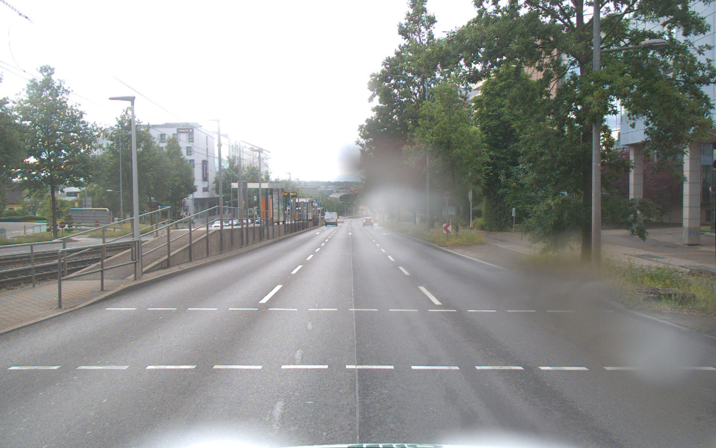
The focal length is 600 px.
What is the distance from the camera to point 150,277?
14.7m

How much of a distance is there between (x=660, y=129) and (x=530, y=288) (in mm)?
4899

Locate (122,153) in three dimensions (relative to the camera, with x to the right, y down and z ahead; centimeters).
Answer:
(-2942, -775, 7347)

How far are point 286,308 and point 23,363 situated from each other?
4.69m

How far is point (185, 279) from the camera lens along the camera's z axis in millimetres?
15464

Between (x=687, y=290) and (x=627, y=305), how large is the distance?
4.26 feet

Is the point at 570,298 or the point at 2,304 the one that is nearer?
the point at 2,304

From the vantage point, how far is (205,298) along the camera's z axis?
11.8 meters

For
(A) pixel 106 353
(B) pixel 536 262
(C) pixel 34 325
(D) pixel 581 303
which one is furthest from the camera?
(B) pixel 536 262

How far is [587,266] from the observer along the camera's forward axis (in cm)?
1652

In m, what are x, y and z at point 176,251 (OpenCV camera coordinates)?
(-5.75, 0.92, 18.50)

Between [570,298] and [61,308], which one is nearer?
[61,308]

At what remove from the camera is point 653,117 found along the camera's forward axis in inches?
594

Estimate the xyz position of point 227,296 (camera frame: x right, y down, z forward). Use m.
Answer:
(-2.75, 1.47, 12.18)

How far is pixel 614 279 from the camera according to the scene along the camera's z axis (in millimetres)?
13109

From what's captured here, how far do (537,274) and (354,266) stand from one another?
6.06 metres

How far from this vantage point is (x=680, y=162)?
14.1 meters

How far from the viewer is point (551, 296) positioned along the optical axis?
12547mm

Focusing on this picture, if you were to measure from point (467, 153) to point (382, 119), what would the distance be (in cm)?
1059

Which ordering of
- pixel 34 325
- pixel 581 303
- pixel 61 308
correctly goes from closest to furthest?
pixel 34 325, pixel 61 308, pixel 581 303

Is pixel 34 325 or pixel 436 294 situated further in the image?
pixel 436 294

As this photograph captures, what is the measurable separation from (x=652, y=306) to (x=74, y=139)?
2044 inches

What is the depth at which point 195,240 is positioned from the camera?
20.9m
